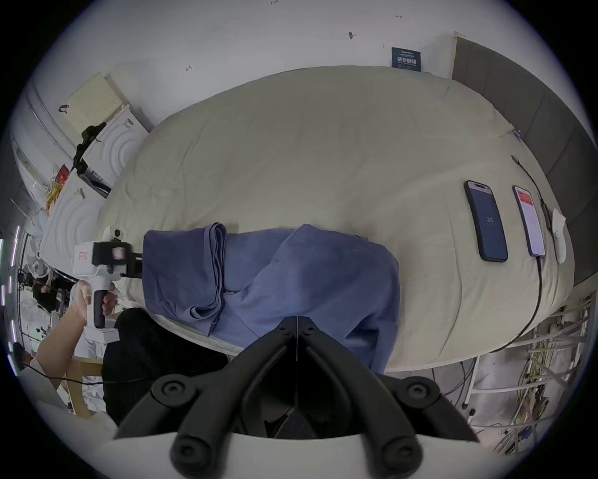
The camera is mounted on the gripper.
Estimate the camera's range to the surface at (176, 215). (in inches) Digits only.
12.9
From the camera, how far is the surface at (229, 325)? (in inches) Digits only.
8.5
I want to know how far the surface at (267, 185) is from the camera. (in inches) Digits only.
11.7
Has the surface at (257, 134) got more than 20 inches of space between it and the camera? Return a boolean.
False
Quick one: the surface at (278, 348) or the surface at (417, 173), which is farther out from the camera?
surface at (417, 173)
